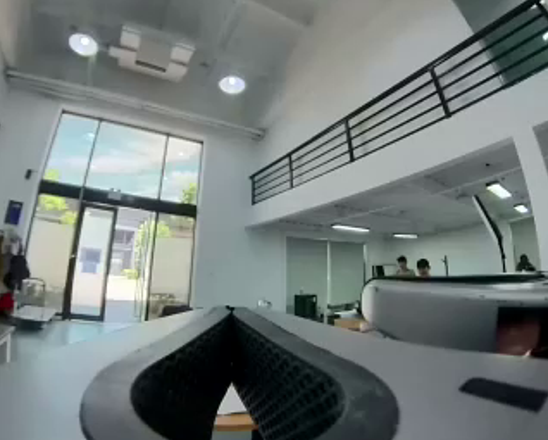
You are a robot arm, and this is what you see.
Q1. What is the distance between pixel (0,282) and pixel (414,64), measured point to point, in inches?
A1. 260.8 in

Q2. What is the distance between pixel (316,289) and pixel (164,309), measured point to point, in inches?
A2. 146.6 in

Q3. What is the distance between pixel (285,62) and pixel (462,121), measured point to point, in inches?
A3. 153.8 in

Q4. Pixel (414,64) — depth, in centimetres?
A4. 277.1 cm

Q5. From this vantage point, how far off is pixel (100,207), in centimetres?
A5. 422.5 cm

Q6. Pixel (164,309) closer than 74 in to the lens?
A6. no

